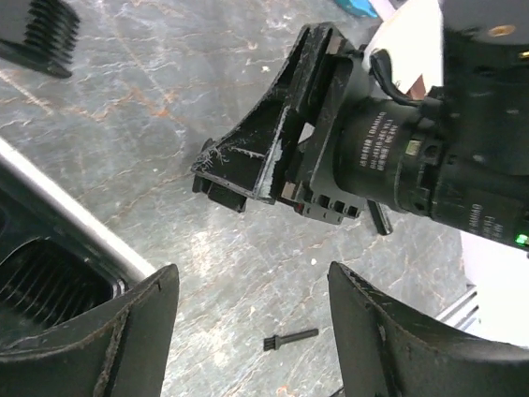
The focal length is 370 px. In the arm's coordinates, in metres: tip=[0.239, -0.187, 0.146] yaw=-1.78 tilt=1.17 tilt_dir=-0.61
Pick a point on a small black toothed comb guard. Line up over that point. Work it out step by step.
Small black toothed comb guard: pixel (34, 32)
Going straight down, the gripper lands at: (118, 275)
Gap right in the picture ≈ -0.065 m
Gap up in the picture ≈ 0.142 m
Picture right, in the arm's axes = (cos(yaw), sin(yaw)) = (cos(-1.78), sin(-1.78)) = (-0.208, -0.978)
Picture up, in the arm's axes = (-sin(yaw), cos(yaw)) = (0.978, -0.208)
Move = gap right · picture right + gap up · picture up = -0.065 · (-0.208, -0.978) + 0.142 · (0.978, -0.208) = (0.152, 0.034) m
Target = tip + move = (0.239, -0.187) + (0.152, 0.034) = (0.391, -0.153) m
Length of the move = √(0.152² + 0.034²) = 0.156 m
Lined up already (within 0.02 m)? 0.156 ≥ 0.02, so no
